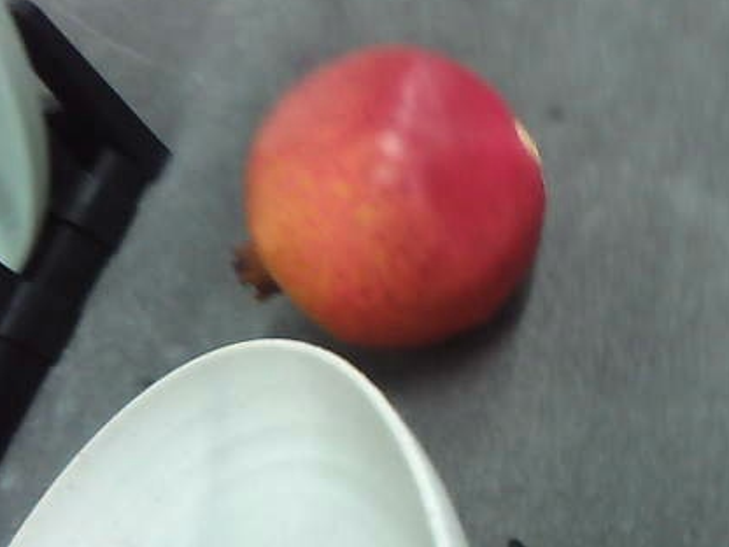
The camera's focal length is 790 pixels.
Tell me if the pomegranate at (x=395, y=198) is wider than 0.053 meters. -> yes
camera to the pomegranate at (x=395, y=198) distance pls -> It's roughly 18.8 centimeters from the lens.
